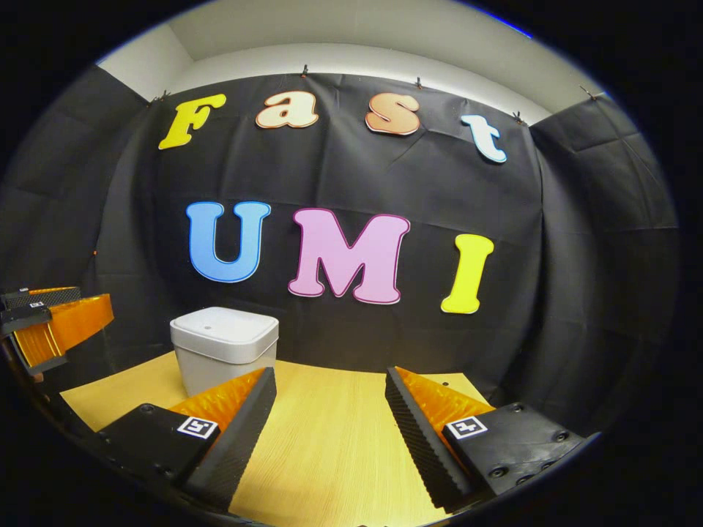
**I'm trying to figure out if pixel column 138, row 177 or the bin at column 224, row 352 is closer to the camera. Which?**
the bin at column 224, row 352

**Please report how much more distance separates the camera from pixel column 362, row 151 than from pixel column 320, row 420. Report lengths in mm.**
225 mm

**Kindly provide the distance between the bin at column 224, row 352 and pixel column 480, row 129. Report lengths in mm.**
1216 mm

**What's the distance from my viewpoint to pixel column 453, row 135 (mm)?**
724 mm

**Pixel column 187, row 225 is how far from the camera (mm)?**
683 mm

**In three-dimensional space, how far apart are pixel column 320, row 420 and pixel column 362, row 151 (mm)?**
941 mm

